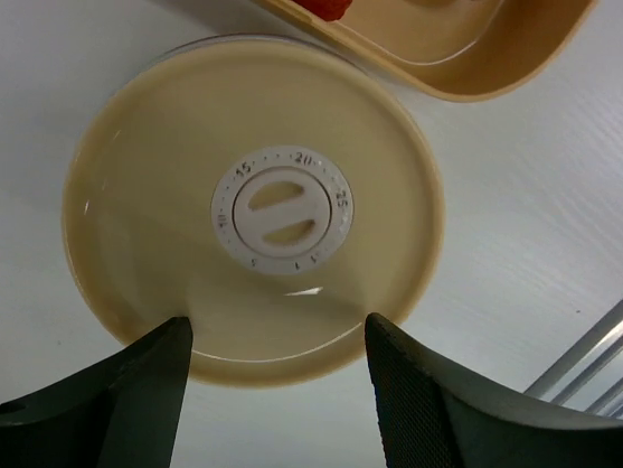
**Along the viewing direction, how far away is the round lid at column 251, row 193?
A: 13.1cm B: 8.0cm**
A

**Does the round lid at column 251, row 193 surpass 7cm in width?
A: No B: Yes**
B

